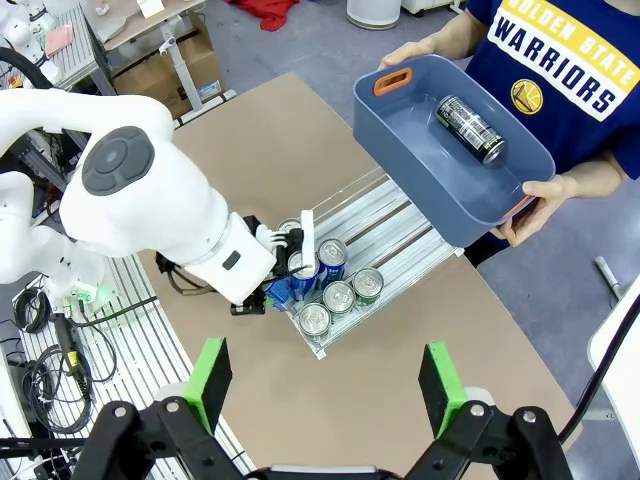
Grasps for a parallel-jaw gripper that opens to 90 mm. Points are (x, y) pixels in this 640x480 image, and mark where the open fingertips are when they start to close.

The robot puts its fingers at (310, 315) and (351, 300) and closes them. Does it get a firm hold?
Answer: No

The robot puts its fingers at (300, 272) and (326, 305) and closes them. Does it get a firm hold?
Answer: No

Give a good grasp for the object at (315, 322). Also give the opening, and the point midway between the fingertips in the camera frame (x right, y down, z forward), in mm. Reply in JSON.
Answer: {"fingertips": [[330, 279], [348, 323]], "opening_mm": 80, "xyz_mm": [34, 86, 594]}

